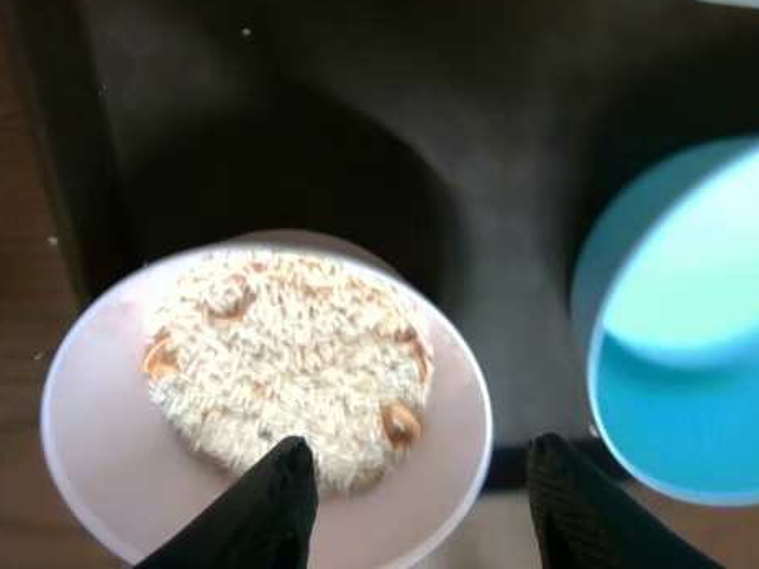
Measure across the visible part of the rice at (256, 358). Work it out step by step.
Real span ≈ 9.0 cm
Endpoints: (153, 331), (425, 403)
Apparent span = √((425 − 153)² + (403 − 331)²) = 281 px
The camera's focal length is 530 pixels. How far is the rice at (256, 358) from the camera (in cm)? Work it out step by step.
Distance from the camera = focal length × real span / apparent span = 530 × 9.0 / 281 = 17.0 cm
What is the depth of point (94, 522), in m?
0.148
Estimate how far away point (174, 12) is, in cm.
14.3
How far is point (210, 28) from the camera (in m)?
0.146
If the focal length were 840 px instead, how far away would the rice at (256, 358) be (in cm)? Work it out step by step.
Distance from the camera = focal length × real span / apparent span = 840 × 9.0 / 281 = 26.9 cm
